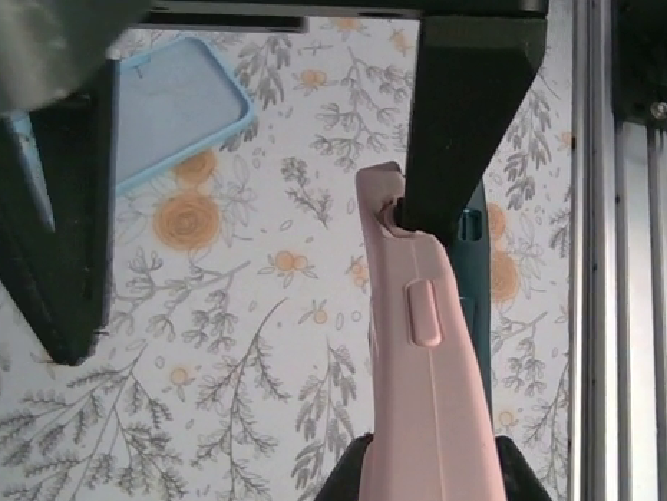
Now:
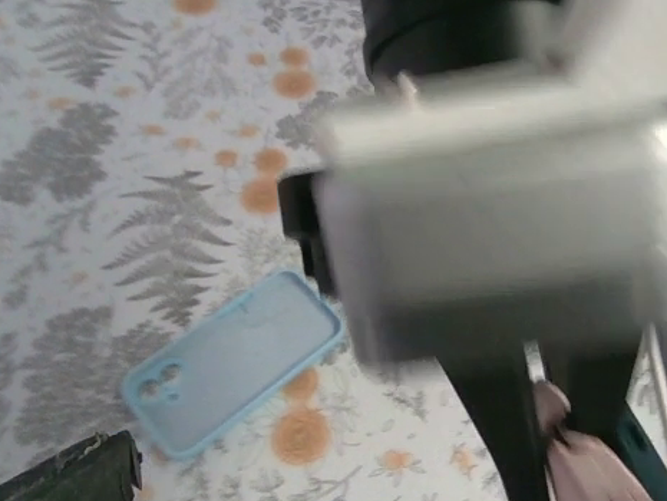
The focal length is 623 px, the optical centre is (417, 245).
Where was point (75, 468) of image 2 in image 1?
on the gripper
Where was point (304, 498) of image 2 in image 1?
[184, 285]
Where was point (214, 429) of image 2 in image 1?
hidden
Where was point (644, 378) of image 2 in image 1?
[562, 221]
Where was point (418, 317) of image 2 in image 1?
moved
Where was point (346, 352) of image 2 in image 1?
[251, 140]
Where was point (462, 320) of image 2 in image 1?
moved
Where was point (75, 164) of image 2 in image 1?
out of view
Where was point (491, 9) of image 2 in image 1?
moved
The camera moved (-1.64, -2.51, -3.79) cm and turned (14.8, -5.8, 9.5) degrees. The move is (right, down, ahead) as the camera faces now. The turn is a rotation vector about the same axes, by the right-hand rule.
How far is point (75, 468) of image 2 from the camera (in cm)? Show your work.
Match in image 1: it moves with the camera, so can't triangulate
Estimated depth ~ 8.0 cm
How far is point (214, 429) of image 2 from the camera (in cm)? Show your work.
Match in image 1: hidden, so can't triangulate
Estimated depth ~ 41.6 cm
